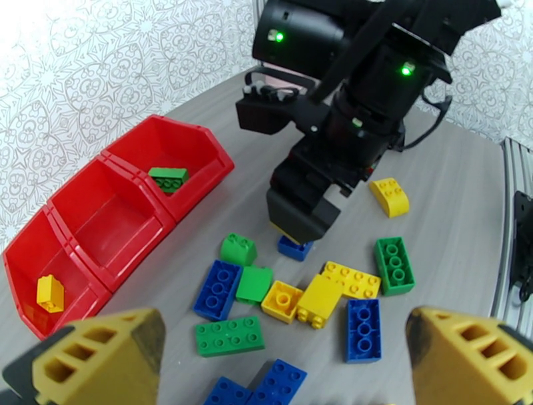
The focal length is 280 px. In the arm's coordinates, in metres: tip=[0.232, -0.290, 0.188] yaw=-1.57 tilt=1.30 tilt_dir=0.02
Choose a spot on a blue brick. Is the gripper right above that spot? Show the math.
Blue brick: pixel (215, 298)
Going straight down, the gripper lands at: (290, 384)
Gap right in the image ≈ -0.075 m
Gap up in the image ≈ 0.088 m
Image right, in the arm's axes = (cos(yaw), sin(yaw)) = (cos(-1.57), sin(-1.57)) = (0.001, -1.000)
Image up, in the arm's axes = (-sin(yaw), cos(yaw)) = (1.000, 0.001)
Move = gap right × image right + gap up × image up = -0.075 × (0.001, -1.000) + 0.088 × (1.000, 0.001) = (0.088, 0.075) m
New position = tip + move = (0.232, -0.290) + (0.088, 0.075) = (0.320, -0.215) m
Distance to move = √(0.088² + 0.075²) = 0.116 m
Lined up (within 0.02 m)? 0.116 ≥ 0.02, so no
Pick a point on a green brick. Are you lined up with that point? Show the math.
Green brick: pixel (239, 335)
Going straight down, the gripper lands at: (290, 384)
Gap right in the image ≈ -0.047 m
Gap up in the image ≈ 0.049 m
Image right, in the arm's axes = (cos(yaw), sin(yaw)) = (cos(-1.57), sin(-1.57)) = (0.001, -1.000)
Image up, in the arm's axes = (-sin(yaw), cos(yaw)) = (1.000, 0.001)
Move = gap right × image right + gap up × image up = -0.047 × (0.001, -1.000) + 0.049 × (1.000, 0.001) = (0.049, 0.047) m
New position = tip + move = (0.232, -0.290) + (0.049, 0.047) = (0.281, -0.243) m
Distance to move = √(0.049² + 0.047²) = 0.068 m
Lined up (within 0.02 m)? 0.068 ≥ 0.02, so no
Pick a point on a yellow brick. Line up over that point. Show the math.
Yellow brick: pixel (282, 298)
Going straight down, the gripper lands at: (290, 384)
Gap right in the image ≈ -0.007 m
Gap up in the image ≈ 0.090 m
Image right, in the arm's axes = (cos(yaw), sin(yaw)) = (cos(-1.57), sin(-1.57)) = (0.001, -1.000)
Image up, in the arm's axes = (-sin(yaw), cos(yaw)) = (1.000, 0.001)
Move = gap right × image right + gap up × image up = -0.007 × (0.001, -1.000) + 0.090 × (1.000, 0.001) = (0.090, 0.007) m
New position = tip + move = (0.232, -0.290) + (0.090, 0.007) = (0.322, -0.283) m
Distance to move = √(0.090² + 0.007²) = 0.090 m
Already lined up (within 0.02 m)? 0.090 ≥ 0.02, so no
